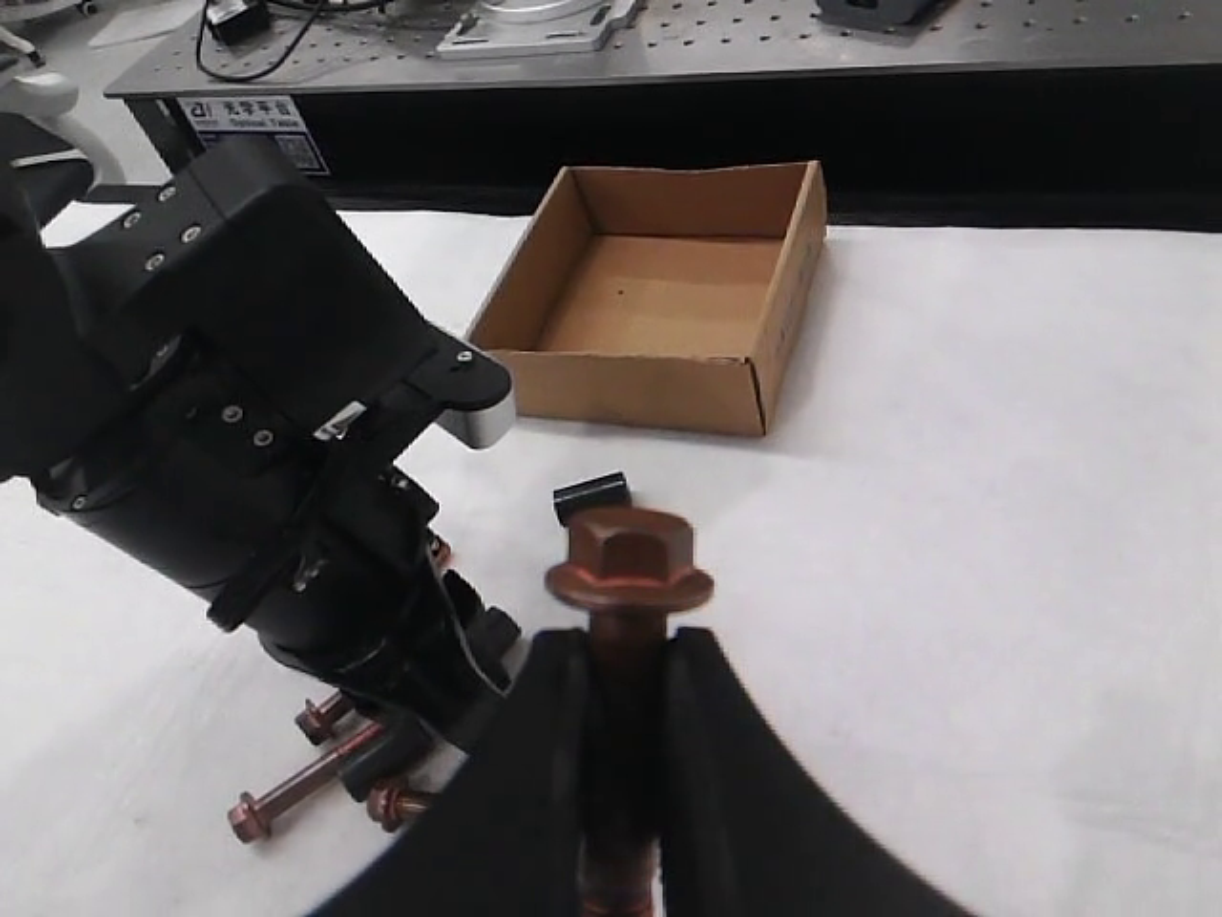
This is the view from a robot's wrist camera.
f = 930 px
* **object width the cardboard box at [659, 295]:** 156 millimeters.
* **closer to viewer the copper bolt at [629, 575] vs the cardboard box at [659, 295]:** The copper bolt.
